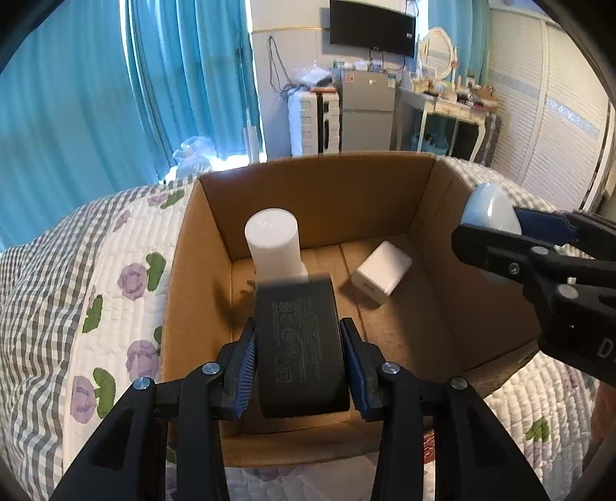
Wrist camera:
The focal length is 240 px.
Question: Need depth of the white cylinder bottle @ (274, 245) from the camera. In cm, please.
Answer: approximately 13.3 cm

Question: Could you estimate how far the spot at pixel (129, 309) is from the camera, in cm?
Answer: approximately 20.0 cm

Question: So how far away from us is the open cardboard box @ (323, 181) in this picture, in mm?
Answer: approximately 188 mm

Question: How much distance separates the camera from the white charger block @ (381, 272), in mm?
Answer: approximately 205 mm

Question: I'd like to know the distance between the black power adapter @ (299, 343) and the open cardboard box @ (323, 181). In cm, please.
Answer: approximately 14.0 cm

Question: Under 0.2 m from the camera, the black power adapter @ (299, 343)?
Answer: yep

